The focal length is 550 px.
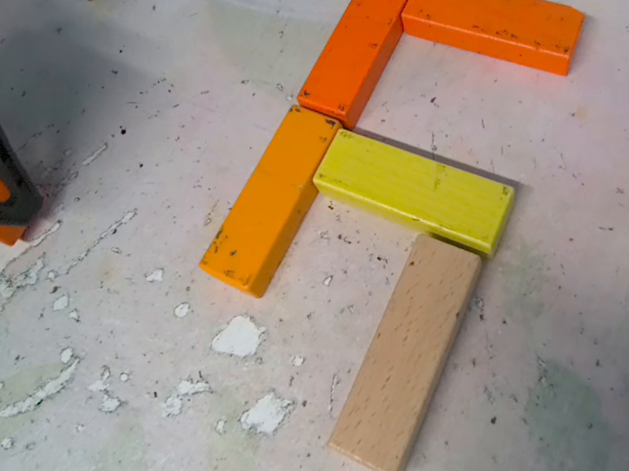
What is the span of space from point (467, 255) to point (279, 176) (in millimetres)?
97

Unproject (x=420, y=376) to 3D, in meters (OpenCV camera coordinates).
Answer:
(0.044, 0.052, 0.215)

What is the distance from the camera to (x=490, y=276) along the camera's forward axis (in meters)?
0.234

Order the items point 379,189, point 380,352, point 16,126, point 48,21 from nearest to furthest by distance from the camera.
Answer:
point 380,352, point 379,189, point 16,126, point 48,21

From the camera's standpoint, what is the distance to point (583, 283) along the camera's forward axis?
0.220 metres

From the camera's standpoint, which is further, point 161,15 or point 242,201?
point 161,15

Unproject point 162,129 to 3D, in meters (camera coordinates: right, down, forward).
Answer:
(-0.079, -0.054, 0.321)

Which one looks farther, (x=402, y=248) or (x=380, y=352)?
(x=402, y=248)

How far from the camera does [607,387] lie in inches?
8.00

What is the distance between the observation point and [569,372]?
0.210 meters

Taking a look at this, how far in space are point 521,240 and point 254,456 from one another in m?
0.144

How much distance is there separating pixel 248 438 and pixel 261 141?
0.451 feet

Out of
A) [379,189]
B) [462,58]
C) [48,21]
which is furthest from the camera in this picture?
[48,21]

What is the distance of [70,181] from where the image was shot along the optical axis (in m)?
0.325

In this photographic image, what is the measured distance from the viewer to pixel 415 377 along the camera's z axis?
0.216 metres

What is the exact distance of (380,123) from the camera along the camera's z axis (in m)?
0.279

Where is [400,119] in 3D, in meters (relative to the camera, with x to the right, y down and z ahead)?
(0.046, -0.055, 0.277)

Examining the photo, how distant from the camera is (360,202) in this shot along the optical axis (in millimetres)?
258

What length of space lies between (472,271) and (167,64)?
8.48 inches

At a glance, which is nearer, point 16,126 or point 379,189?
point 379,189

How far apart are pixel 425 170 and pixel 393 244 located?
0.036 metres

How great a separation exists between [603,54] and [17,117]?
0.329 meters

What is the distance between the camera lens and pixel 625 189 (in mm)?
228
